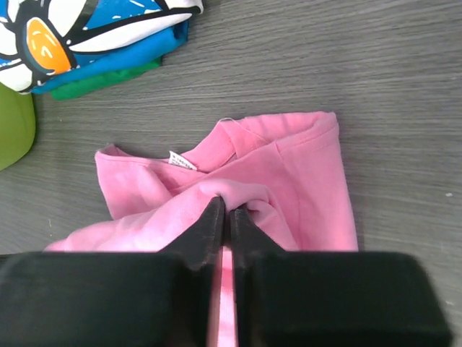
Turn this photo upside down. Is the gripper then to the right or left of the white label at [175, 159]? left
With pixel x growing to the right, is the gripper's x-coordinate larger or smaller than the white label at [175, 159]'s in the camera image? larger
